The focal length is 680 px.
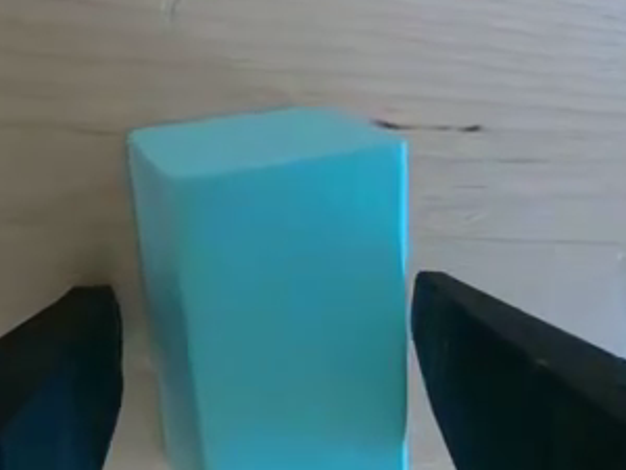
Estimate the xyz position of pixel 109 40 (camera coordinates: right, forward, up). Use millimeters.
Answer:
(-29, 93, 28)

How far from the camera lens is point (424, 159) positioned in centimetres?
11.9

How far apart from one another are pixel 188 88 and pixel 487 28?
0.05 m

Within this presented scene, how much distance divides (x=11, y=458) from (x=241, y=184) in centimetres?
3.8

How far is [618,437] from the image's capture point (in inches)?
2.60

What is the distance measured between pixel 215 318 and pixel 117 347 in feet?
0.08

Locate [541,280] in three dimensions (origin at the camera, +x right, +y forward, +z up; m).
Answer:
(0.042, 0.137, -0.008)

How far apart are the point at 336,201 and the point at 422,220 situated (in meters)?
0.04

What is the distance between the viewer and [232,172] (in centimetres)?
7.8

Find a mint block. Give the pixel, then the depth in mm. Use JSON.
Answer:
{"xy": [274, 308], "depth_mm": 85}

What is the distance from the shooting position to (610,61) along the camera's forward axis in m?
0.13

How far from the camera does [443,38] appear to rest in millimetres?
114

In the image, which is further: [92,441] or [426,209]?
[426,209]

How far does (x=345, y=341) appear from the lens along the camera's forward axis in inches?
3.56

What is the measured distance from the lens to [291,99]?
4.21 inches

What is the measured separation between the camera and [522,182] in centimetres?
12.9

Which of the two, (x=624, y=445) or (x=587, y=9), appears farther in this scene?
(x=587, y=9)

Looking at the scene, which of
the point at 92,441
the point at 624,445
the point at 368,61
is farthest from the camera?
the point at 368,61
